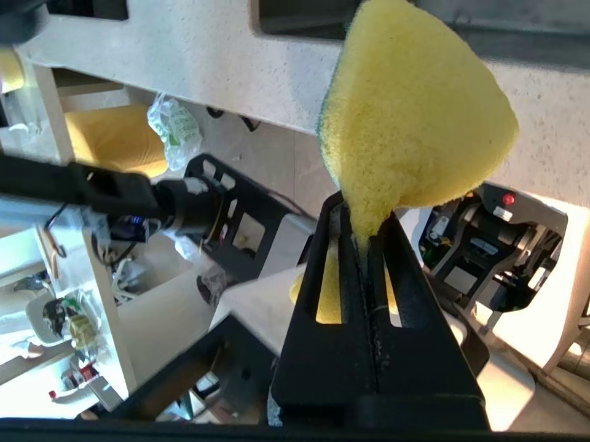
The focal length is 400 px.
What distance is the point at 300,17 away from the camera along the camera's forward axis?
0.541m

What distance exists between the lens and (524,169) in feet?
1.099

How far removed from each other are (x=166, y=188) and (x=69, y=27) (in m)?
0.465

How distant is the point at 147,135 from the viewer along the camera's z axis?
213.9 cm

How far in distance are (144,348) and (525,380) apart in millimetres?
1632

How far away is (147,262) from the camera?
10.672 ft

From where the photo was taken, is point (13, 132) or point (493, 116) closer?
point (493, 116)

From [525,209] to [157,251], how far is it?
8.920 ft

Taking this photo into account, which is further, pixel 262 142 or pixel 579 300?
pixel 262 142

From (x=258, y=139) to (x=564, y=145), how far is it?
160.0 cm

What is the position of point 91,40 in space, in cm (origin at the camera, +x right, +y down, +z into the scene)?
(-37.4, -33.2, 74.9)

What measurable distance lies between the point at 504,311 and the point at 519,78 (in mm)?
894

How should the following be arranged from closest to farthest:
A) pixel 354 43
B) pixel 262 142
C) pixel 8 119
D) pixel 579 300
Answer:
pixel 354 43 < pixel 579 300 < pixel 8 119 < pixel 262 142

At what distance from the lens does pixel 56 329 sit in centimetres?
162.6

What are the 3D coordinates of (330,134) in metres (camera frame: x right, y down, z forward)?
(0.011, -0.026, 0.119)

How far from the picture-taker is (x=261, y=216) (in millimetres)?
597

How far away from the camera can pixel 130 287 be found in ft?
11.631

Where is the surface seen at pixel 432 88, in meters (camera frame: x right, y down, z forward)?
(0.041, -0.039, 0.115)

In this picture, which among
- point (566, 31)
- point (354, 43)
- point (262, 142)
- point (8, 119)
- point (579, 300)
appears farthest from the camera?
point (262, 142)

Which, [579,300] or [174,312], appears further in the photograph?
[174,312]

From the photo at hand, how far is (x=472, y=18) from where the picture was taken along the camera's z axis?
437mm

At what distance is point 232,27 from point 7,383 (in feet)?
11.263

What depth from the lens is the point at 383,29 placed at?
117 mm
